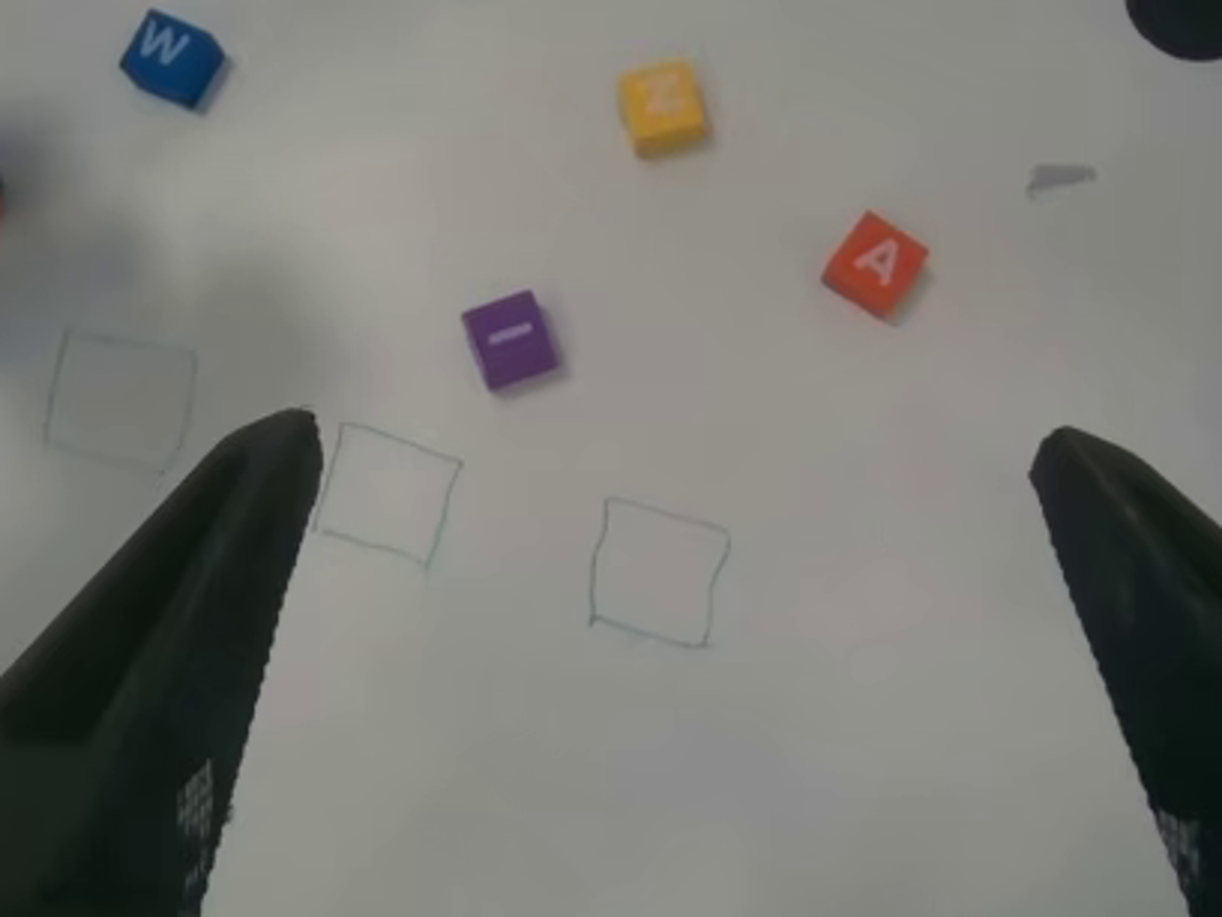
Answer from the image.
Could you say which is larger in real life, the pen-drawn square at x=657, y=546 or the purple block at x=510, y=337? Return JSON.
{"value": "pen-drawn square"}
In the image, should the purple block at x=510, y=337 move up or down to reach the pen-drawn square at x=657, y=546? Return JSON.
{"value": "down"}
